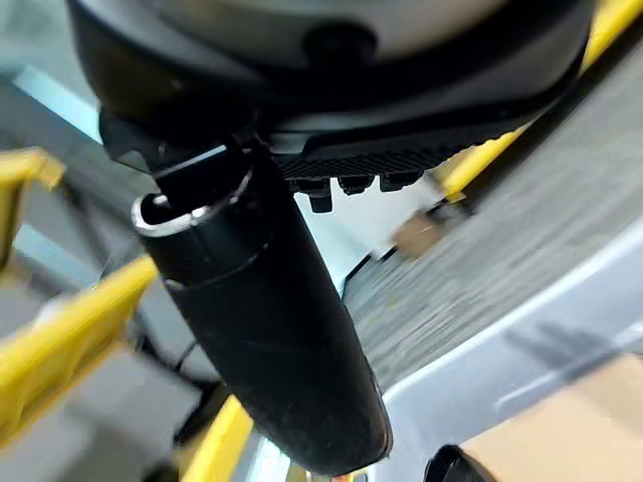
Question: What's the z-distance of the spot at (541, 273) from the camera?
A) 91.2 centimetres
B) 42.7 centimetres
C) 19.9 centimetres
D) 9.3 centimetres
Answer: A)

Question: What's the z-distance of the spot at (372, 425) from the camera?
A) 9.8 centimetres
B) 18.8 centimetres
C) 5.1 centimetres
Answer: A)

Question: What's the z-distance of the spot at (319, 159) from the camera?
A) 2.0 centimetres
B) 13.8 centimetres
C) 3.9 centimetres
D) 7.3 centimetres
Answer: D)

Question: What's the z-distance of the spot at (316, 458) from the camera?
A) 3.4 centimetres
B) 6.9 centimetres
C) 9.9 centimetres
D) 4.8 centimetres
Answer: C)

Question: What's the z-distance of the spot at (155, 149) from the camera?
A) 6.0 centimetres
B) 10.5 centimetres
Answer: A)

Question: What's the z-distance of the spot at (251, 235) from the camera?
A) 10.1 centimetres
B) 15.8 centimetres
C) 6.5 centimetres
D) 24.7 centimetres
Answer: C)

